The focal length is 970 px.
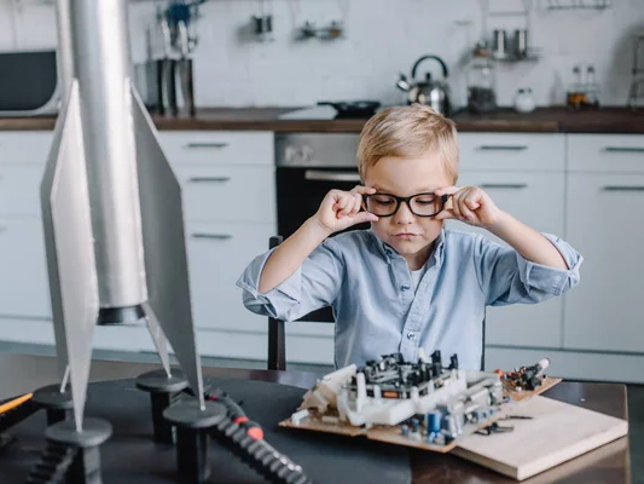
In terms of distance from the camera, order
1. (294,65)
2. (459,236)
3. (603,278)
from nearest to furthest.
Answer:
(459,236) < (603,278) < (294,65)

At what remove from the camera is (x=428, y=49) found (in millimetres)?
4176

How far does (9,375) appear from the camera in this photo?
145 cm

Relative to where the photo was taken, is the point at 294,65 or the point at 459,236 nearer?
the point at 459,236

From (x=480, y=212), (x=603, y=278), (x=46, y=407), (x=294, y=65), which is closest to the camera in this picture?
(x=46, y=407)

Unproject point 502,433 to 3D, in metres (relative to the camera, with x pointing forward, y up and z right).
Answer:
(1.10, -0.22, 0.21)

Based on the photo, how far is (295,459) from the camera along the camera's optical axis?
1.06 m

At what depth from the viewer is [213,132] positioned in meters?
3.82

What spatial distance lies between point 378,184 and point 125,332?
2.81 metres

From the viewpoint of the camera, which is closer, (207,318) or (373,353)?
(373,353)

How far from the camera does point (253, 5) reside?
4370 millimetres

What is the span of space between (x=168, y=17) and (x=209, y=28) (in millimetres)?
191

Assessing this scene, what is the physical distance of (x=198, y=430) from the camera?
977mm

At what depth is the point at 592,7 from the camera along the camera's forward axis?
13.0ft

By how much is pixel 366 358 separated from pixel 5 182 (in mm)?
2918

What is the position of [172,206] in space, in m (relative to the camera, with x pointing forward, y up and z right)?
(1.05, 0.04, -0.16)

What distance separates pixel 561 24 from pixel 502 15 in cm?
25

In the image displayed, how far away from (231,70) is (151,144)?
138 inches

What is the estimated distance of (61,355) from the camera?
1099 millimetres

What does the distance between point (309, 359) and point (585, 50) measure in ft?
5.67

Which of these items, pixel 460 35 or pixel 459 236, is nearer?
pixel 459 236

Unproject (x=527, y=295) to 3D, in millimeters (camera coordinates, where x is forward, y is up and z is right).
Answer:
(1630, -91, 347)

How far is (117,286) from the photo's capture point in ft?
3.48
